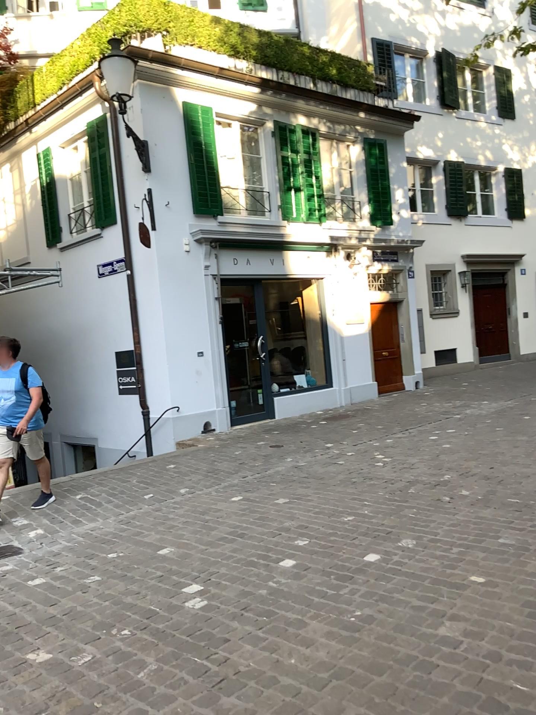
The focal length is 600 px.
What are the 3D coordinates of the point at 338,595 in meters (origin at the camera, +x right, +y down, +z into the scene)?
(0.37, 1.27, 3.09)

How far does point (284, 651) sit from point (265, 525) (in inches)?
77.7

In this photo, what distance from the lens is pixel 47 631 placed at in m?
2.99

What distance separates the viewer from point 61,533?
4996 millimetres

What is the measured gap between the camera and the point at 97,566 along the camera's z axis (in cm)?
397

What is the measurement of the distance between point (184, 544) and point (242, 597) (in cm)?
119

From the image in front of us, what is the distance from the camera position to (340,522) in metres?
4.34

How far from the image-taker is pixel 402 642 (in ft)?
8.30

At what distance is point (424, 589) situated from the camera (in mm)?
3023

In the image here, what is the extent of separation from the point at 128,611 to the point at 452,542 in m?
1.94

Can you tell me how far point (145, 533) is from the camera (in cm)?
471

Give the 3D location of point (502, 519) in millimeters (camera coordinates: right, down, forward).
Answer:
(1569, 1129, 3961)

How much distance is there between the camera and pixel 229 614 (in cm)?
300

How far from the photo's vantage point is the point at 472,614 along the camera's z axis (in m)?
2.71

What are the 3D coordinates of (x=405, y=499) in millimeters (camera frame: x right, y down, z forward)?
(1092, 1188, 4707)
